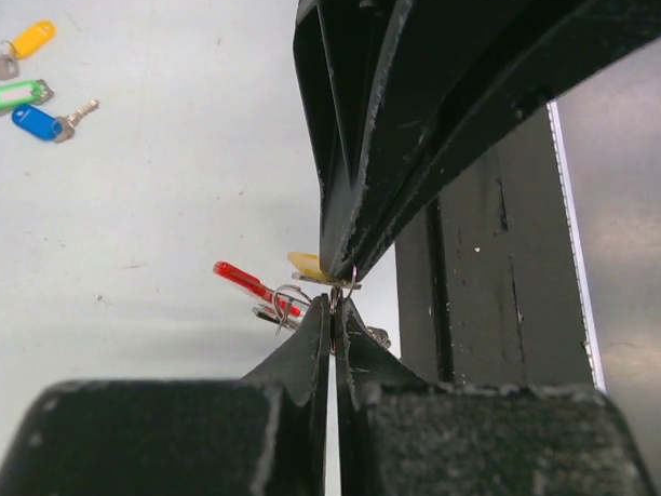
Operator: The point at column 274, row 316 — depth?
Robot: Depth: 13.8 in.
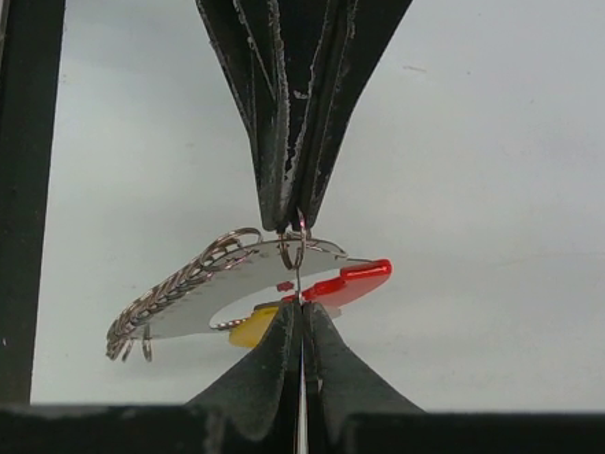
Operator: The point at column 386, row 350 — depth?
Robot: Depth: 16.1 in.
